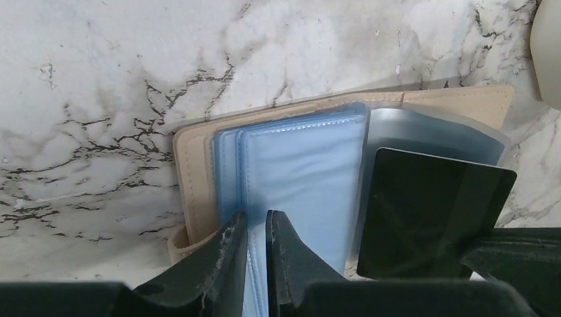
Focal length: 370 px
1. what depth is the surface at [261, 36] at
0.132 m
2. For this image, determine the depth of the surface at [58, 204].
0.121 m
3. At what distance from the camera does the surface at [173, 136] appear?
0.131 m
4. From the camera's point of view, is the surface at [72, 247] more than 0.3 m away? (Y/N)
N
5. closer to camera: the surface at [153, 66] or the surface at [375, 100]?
the surface at [153, 66]
